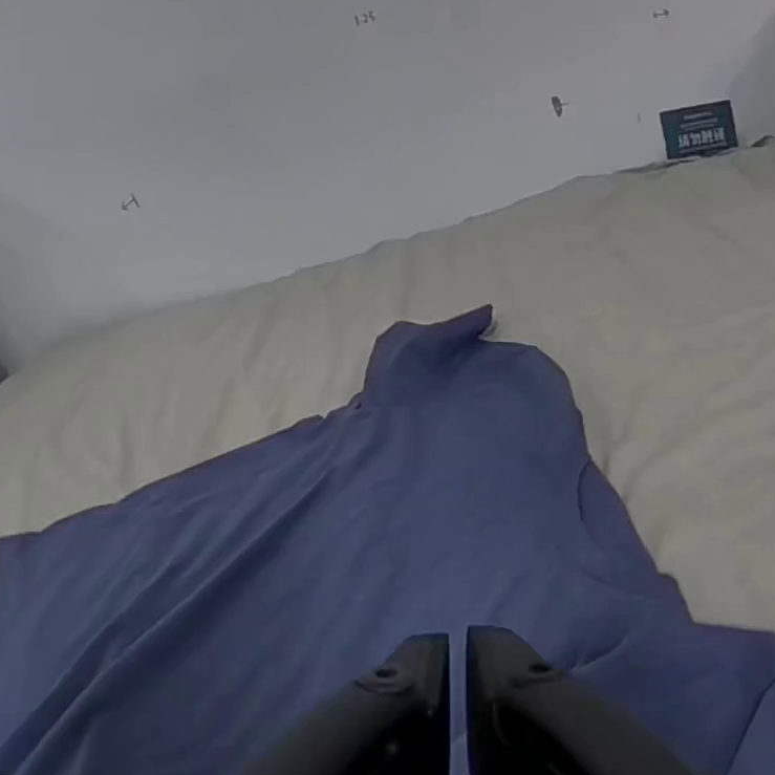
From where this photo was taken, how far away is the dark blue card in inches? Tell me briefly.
Along the camera's viewing axis, the dark blue card is 47.2 inches out.
